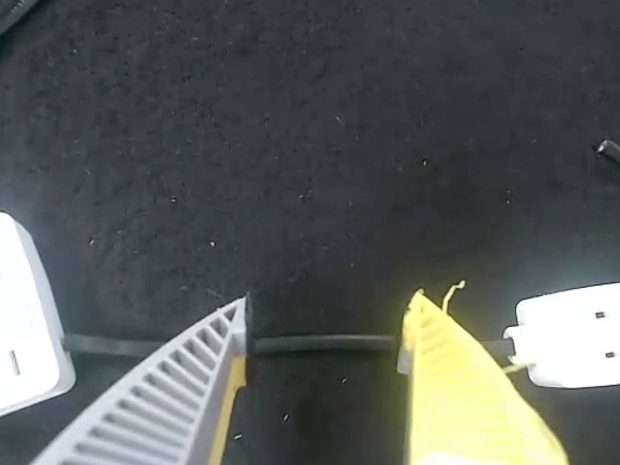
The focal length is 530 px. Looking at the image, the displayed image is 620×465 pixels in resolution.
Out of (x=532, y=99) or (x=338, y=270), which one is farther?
(x=532, y=99)

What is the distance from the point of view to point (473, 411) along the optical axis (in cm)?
9.7

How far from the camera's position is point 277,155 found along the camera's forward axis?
188 mm

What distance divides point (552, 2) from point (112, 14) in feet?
0.592

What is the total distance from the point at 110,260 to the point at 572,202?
165 mm

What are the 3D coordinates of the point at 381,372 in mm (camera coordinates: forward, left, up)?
(170, -23, -44)

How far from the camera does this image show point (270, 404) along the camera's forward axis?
0.162 m

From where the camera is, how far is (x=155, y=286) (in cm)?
16.7

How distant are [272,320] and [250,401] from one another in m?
0.025

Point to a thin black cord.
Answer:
(324, 342)

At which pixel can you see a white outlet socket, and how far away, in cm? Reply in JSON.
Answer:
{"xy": [606, 333], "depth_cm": 16.5}

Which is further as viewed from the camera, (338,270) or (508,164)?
(508,164)

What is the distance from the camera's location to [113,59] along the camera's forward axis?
0.622 ft

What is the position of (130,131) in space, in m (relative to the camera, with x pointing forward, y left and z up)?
(0.182, 0.061, 0.034)

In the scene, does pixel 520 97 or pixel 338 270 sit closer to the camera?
pixel 338 270

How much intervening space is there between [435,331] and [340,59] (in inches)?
4.73

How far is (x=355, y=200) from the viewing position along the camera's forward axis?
187 millimetres

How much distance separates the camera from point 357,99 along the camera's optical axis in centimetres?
20.0

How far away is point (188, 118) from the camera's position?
0.187 metres
